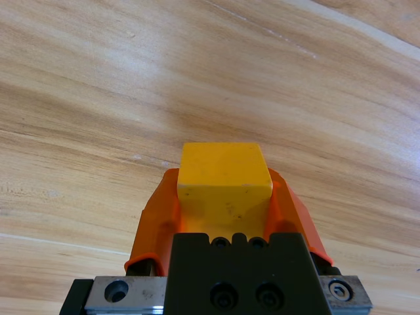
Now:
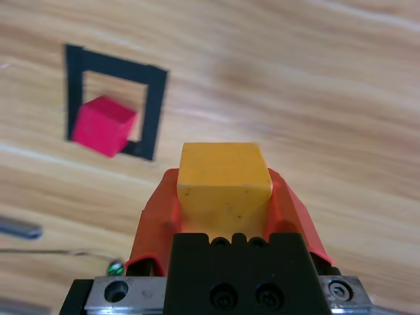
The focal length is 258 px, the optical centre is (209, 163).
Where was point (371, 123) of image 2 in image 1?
[313, 162]
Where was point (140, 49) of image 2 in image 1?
out of view
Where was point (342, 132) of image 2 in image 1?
hidden
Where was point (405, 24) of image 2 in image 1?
[368, 31]
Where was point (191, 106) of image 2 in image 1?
[44, 131]
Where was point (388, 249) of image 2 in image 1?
hidden
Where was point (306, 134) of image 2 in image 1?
hidden
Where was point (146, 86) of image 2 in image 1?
out of view
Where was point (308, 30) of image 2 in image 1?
[226, 23]
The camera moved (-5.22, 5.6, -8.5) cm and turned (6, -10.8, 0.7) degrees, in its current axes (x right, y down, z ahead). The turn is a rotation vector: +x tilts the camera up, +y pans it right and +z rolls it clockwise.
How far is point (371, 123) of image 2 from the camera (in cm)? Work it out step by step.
Same point in image 1: (313, 162)
Lens distortion: small
Without the rotation = (313, 162) rotated by (-6, 10.8, -0.7) degrees = (376, 189)
Parallax in y = 189 − 123 = 66 px
Pixels from centre = 189 − 163 = 26 px
Depth = (focal length × move down − pixels from centre × move ahead) ÷ parallax = (258 × 5.6 − 26 × (-8.5)) ÷ 66 = (1444.8 − (-221)) ÷ 66 = 1665.8 ÷ 66 = 25.2 cm
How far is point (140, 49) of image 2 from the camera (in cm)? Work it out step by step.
Same point in image 1: out of view, so can't triangulate
Depth ≈ 23.9 cm
